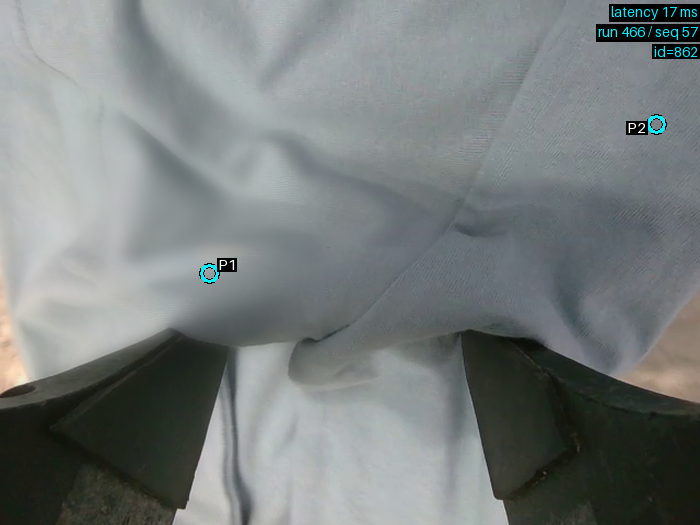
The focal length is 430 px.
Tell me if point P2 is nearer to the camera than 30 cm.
Yep

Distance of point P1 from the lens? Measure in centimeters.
Roughly 13.8 cm

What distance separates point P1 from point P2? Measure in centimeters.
Roughly 14.1 cm

